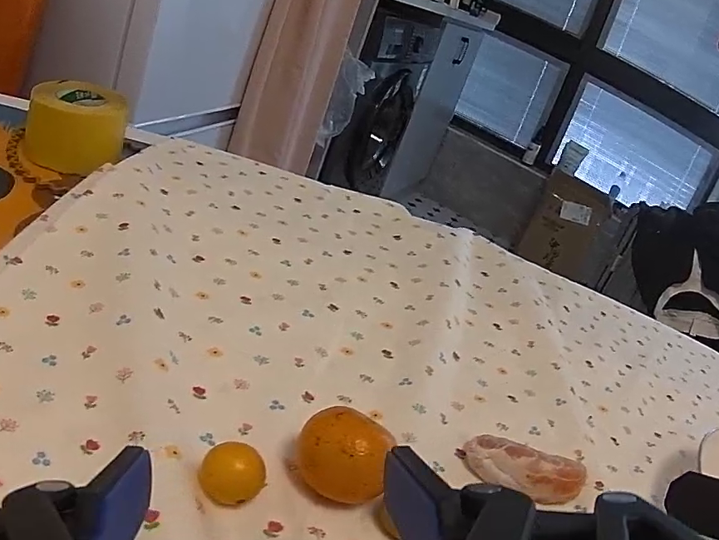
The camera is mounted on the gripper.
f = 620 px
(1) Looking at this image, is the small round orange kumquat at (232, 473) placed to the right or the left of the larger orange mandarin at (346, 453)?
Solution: left
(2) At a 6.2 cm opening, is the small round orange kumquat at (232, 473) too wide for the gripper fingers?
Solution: no
